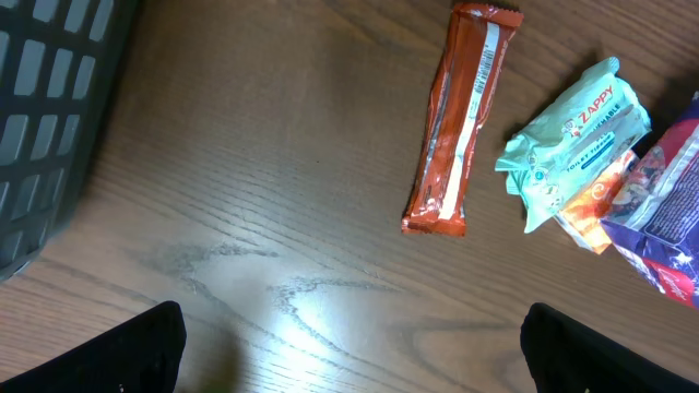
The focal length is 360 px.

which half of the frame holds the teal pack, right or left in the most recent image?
right
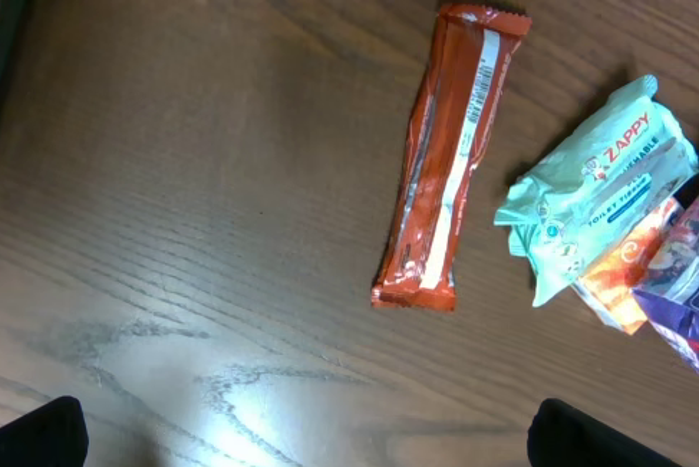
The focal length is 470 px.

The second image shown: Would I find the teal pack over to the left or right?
right
